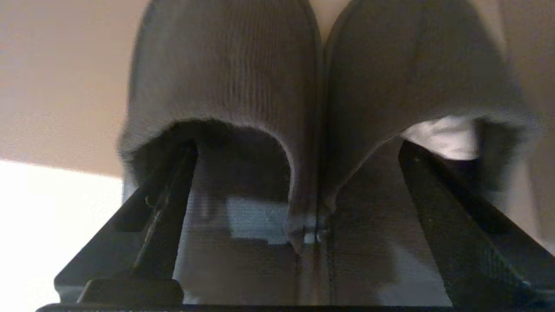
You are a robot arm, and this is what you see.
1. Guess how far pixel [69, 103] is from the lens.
5.8 in
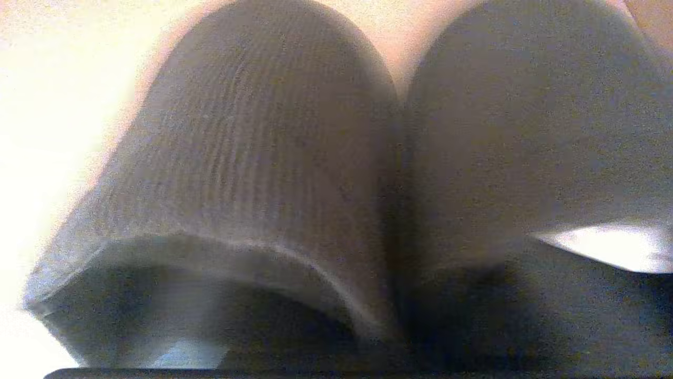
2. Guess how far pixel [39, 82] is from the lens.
5.3 in
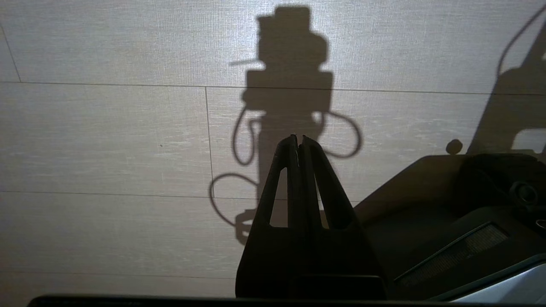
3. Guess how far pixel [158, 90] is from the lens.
16.6 in
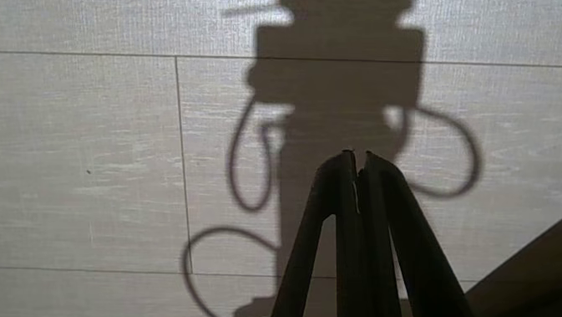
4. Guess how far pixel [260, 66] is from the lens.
16.9 in
